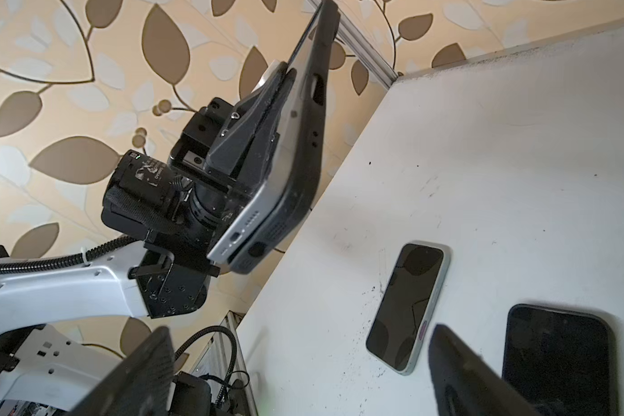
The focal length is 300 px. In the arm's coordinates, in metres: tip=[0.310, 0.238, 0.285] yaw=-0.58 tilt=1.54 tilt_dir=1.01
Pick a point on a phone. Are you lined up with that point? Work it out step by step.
Phone: at (405, 309)
Spot straight below the gripper: below the image
Offset right in the image ≈ -0.078 m
Offset up in the image ≈ 0.199 m
Image right, in the arm's axes = (cos(yaw), sin(yaw)) = (cos(-0.58), sin(-0.58)) = (0.836, -0.548)
Image up, in the arm's axes = (-sin(yaw), cos(yaw)) = (0.548, 0.836)
Move = offset right * image right + offset up * image up = -0.078 * (0.836, -0.548) + 0.199 * (0.548, 0.836) = (0.044, 0.209) m
Target = tip + move = (0.310, 0.238) + (0.044, 0.209) = (0.354, 0.447) m
Length of the move = sqrt(0.044^2 + 0.209^2) = 0.214 m
Lined up (within 0.02 m)? 0.214 >= 0.02, so no
